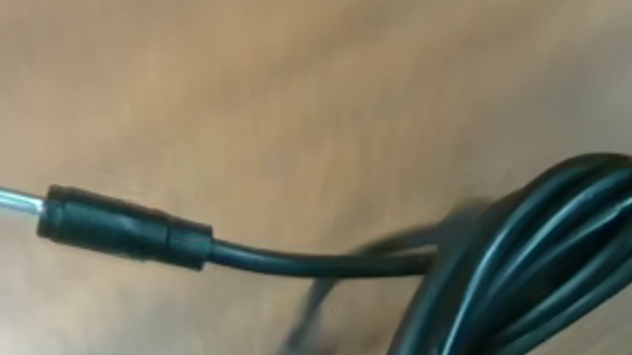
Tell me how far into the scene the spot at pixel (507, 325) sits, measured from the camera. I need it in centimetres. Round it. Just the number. 9
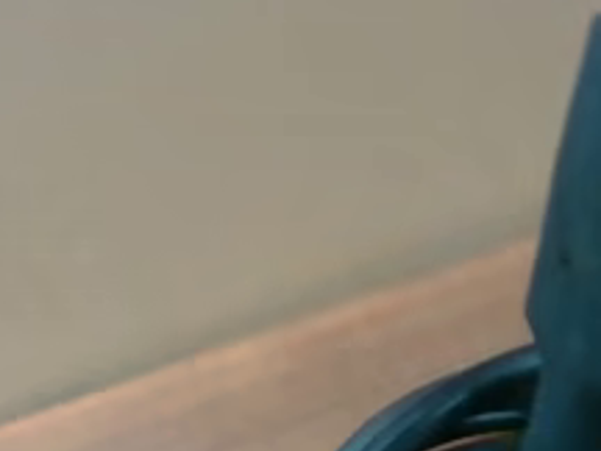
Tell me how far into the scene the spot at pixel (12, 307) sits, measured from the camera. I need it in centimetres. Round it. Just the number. 59
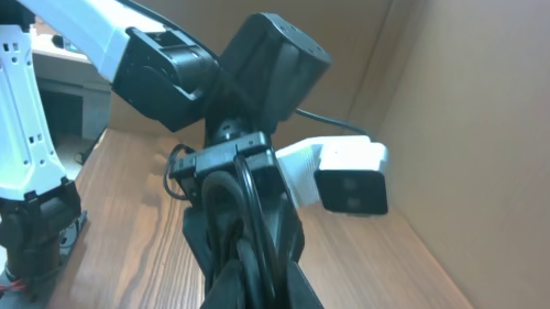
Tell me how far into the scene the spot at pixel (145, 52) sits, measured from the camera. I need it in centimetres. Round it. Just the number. 26
